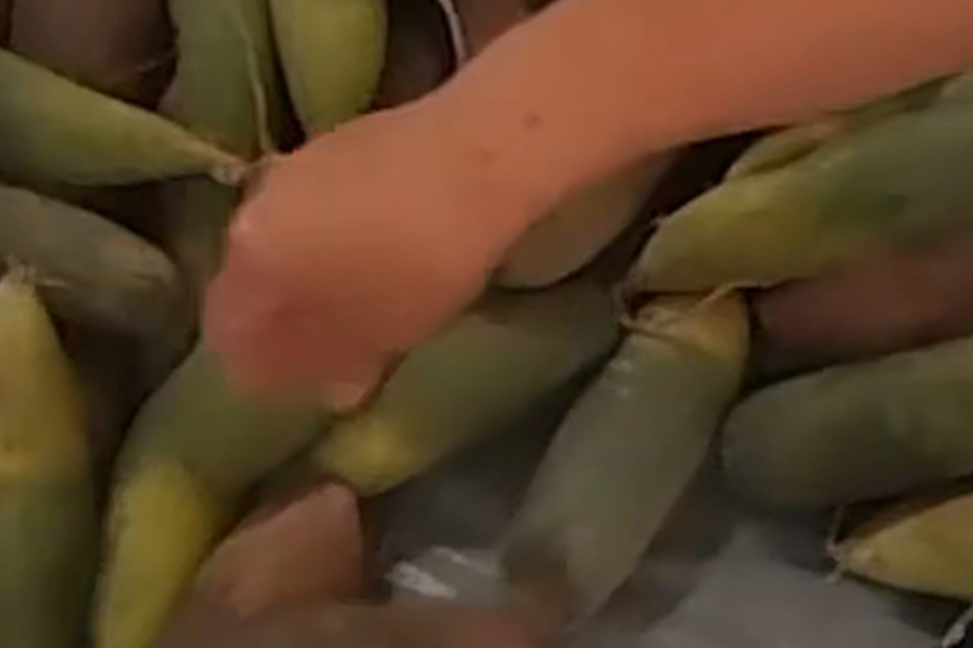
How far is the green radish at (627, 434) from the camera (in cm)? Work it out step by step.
Edge pixels: (731, 290), (542, 586)
Real size ≈ 15.3 cm
Size in pixels = √((731 − 542)² + (586 − 290)²) = 351 px
Focal length ≈ 1630 px
Distance = focal length × real size / size in pixels = 1630 × 15.3 / 351 = 71.1 cm
